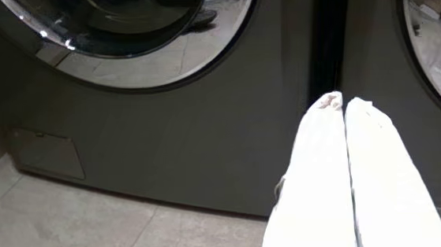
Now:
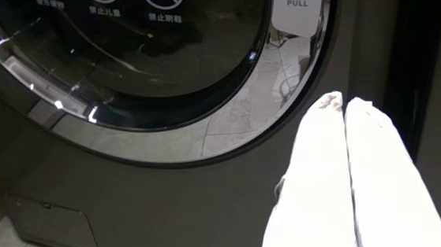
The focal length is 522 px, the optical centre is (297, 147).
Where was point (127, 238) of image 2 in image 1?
[109, 163]
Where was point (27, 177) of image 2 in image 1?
[24, 108]
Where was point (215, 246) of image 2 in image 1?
[183, 167]
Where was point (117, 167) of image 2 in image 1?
[99, 94]
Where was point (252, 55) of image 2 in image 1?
out of view
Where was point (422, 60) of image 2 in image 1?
out of view
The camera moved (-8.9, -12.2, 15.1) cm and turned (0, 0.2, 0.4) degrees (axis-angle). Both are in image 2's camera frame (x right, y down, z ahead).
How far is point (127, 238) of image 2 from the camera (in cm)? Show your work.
Match in image 1: (109, 163)
Lens distortion: small
Without the rotation = (109, 163) rotated by (0, -0.2, -0.4) degrees = (107, 164)
Parallax in y = 164 - 238 = -74 px
Pixels from centre = 164 - 147 = 17 px
Depth = (focal length * move down - pixels from centre * move ahead) / parallax = (522 * (-12.2) - 17 * 15.1) / (-74) = (-6368.4 - 256.7) / (-74) = -6625.1 / (-74) = 89.5 cm
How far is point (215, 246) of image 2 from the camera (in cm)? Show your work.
Match in image 1: (183, 167)
Lens distortion: small
Without the rotation = (183, 167) rotated by (0, -0.2, -0.4) degrees = (181, 168)
Parallax in y = 168 - 246 = -78 px
Pixels from centre = 168 - 147 = 21 px
Depth = (focal length * move down - pixels from centre * move ahead) / parallax = (522 * (-12.2) - 21 * 15.1) / (-78) = (-6368.4 - 317.1) / (-78) = -6685.5 / (-78) = 85.7 cm
